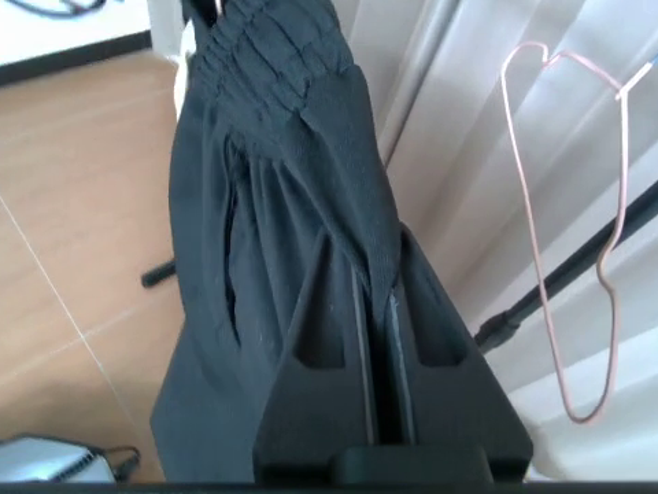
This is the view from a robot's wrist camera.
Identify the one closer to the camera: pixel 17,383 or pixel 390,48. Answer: pixel 390,48
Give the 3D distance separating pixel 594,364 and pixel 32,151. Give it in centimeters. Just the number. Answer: 186.4
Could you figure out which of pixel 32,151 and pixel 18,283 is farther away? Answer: pixel 32,151
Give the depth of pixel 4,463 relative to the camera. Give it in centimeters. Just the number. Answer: 81.2
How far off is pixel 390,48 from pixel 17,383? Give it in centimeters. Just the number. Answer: 124.6
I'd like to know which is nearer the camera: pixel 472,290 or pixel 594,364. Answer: pixel 594,364
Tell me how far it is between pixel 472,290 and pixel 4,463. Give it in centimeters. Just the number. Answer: 110.6
